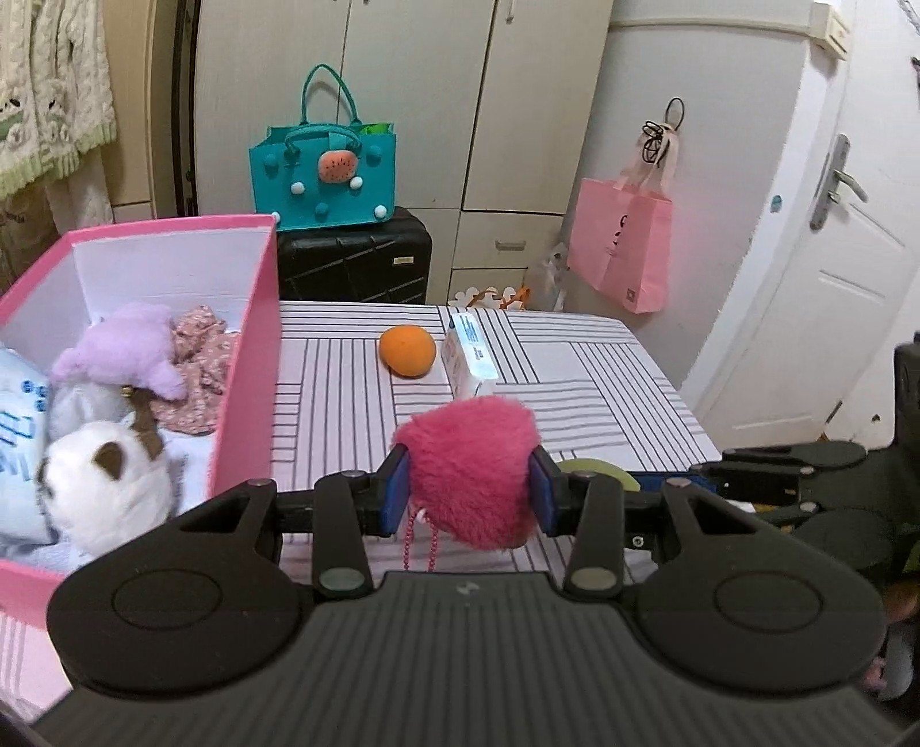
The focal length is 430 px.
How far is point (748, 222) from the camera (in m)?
0.642
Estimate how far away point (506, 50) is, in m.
0.876
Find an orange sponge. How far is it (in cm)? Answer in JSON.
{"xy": [407, 349], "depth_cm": 32.6}
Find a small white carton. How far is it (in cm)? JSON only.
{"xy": [464, 351], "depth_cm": 31.3}
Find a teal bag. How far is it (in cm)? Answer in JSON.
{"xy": [327, 174], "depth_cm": 74.9}
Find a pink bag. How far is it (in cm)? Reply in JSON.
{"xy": [621, 229], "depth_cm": 92.3}
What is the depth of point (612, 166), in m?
1.028
